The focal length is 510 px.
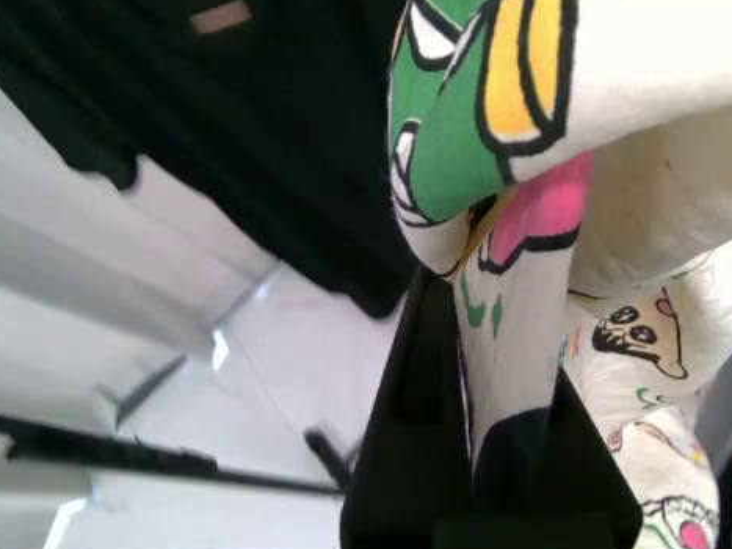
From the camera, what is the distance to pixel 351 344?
134.8cm

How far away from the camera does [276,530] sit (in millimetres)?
1213

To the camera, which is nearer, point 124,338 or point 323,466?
point 323,466

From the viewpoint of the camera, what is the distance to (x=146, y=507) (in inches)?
56.00

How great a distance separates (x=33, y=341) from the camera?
52.69 inches

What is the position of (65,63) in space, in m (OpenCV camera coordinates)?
(-0.256, -0.181, 0.459)

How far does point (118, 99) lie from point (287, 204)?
0.207m

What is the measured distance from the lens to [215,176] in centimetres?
58.2

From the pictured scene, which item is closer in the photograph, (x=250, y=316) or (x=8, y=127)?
(x=8, y=127)

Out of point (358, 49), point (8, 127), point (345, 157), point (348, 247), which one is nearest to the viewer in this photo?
point (358, 49)

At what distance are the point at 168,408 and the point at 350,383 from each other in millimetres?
601

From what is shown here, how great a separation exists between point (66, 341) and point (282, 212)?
1027mm

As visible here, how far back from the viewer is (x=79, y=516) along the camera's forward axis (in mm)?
1508

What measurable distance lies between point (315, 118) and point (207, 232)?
1.017 metres

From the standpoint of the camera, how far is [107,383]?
1545 millimetres

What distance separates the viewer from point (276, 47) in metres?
0.429

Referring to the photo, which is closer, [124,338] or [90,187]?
[90,187]

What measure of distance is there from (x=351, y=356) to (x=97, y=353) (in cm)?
71.1

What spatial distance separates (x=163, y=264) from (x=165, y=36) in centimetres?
106.9

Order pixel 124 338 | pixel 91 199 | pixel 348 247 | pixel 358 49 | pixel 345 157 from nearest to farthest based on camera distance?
pixel 358 49 → pixel 345 157 → pixel 348 247 → pixel 91 199 → pixel 124 338

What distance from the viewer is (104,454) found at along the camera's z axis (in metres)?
0.654

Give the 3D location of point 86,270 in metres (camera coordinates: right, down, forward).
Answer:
(-0.669, -0.009, 1.292)

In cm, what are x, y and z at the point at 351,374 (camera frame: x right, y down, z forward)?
(-3.1, 25.4, 130.7)
